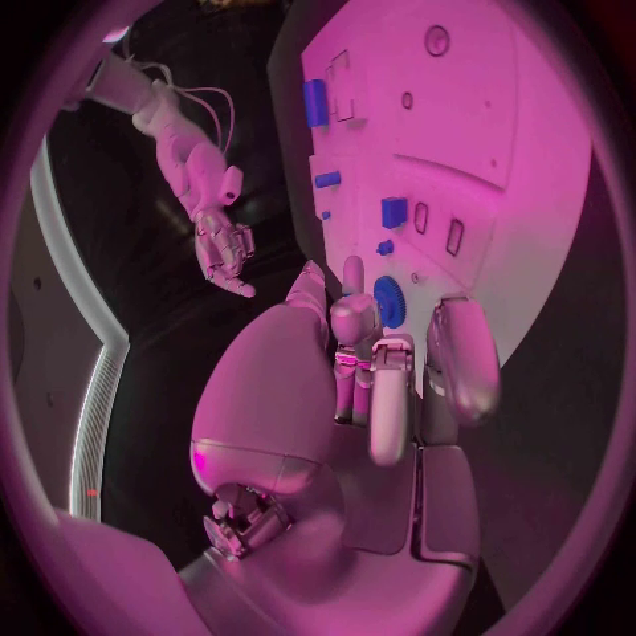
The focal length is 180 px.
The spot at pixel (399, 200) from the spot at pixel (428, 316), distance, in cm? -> 10.0 centimeters
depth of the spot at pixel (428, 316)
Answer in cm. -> 17.3 centimeters
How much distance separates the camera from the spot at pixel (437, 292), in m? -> 0.152 meters
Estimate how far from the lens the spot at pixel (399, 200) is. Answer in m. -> 0.145 meters
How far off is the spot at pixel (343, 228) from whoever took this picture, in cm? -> 30.6 centimeters
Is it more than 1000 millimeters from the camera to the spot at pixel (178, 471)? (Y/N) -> N
